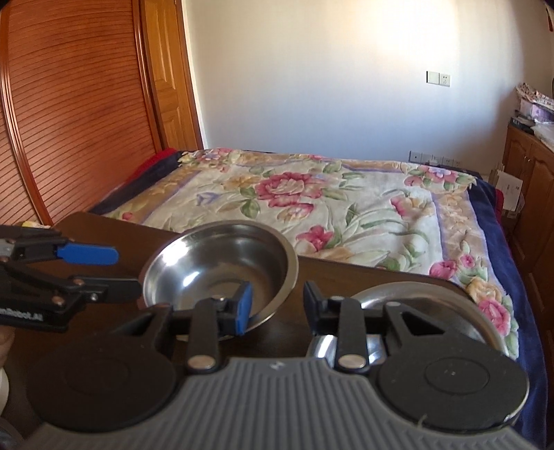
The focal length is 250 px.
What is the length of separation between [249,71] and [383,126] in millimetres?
1080

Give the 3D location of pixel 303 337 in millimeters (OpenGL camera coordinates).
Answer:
(18, -81, -176)

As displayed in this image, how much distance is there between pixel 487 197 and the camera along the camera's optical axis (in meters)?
0.752

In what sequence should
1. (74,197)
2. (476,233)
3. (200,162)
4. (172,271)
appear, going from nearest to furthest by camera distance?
(172,271) < (476,233) < (74,197) < (200,162)

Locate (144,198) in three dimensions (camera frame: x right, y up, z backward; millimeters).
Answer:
(-533, 111, -907)

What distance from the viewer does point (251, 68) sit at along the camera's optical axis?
5.499 feet

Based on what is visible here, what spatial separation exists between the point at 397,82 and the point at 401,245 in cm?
132.3

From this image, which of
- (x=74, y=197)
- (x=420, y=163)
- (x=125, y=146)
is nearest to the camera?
(x=74, y=197)

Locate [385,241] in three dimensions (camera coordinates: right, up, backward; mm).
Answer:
(291, -41, -661)

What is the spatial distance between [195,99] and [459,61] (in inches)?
83.03

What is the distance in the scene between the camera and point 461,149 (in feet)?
4.602

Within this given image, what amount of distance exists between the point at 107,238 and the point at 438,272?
2.276 ft

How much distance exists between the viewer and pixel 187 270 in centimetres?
19.1

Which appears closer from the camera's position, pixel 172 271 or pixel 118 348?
pixel 118 348

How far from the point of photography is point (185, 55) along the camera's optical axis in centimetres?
168.9

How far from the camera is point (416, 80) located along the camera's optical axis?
1.301 m

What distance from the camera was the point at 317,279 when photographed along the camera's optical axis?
22.1 cm

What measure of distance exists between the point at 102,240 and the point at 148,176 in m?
0.835

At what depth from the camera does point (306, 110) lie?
1734mm

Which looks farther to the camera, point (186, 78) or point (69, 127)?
point (186, 78)

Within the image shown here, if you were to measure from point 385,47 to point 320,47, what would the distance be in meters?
0.446

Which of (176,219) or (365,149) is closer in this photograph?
(176,219)

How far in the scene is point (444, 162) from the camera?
1.518 m
